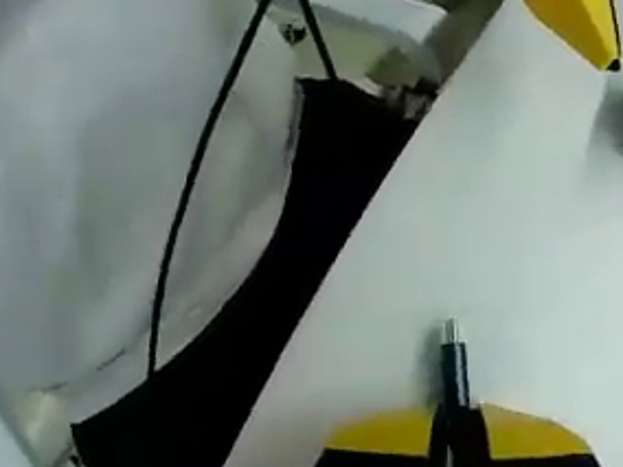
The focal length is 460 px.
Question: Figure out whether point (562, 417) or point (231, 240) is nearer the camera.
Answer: point (562, 417)

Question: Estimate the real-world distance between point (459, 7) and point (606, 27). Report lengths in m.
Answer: 1.228

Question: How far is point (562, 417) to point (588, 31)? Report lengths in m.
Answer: 0.122

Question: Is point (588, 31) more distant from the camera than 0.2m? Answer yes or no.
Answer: no

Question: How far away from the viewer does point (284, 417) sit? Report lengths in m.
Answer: 0.128

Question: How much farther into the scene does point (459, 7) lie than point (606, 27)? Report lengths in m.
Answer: 1.041

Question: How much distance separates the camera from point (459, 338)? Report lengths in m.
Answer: 0.129

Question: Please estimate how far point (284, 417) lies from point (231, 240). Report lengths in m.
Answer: 0.223

